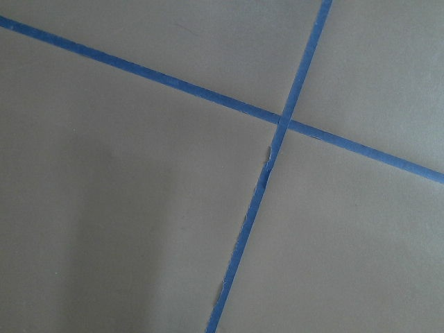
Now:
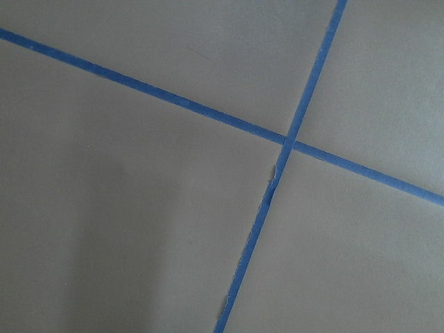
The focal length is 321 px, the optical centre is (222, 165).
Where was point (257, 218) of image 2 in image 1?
[252, 202]
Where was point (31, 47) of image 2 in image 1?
[11, 27]
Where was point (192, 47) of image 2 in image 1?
[180, 23]
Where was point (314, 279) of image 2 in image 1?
[313, 263]
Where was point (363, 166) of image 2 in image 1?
[362, 145]
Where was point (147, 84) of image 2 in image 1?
[134, 63]
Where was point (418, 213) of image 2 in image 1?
[421, 193]
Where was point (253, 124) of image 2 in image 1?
[246, 103]
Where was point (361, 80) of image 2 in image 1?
[359, 55]
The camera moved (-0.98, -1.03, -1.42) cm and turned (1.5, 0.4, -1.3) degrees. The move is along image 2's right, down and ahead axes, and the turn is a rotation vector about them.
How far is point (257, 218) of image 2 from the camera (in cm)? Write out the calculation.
Same point in image 1: (252, 202)
Lens distortion: small
With the camera's turn undone = (252, 202) rotated by (-1.5, -0.4, 1.3) degrees = (249, 211)
Disparity in x = 249 - 257 = -8 px, too small to triangulate
Estimated depth ≈ 34.7 cm
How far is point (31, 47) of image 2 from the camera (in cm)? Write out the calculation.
Same point in image 1: (11, 27)
Lens distortion: small
With the camera's turn undone = (11, 27) rotated by (-1.5, -0.4, 1.3) degrees = (13, 32)
Disparity in x = 13 - 31 = -18 px
Pixels from centre = 13 - 222 = -209 px
Depth = (focal length × move right - pixels from centre × move ahead) / disparity = (321 × (-0.98) - (-209) × (-1.42)) / (-18) = (-314.58 - 296.78) / (-18) = -611.36 / (-18) = 34.0 cm
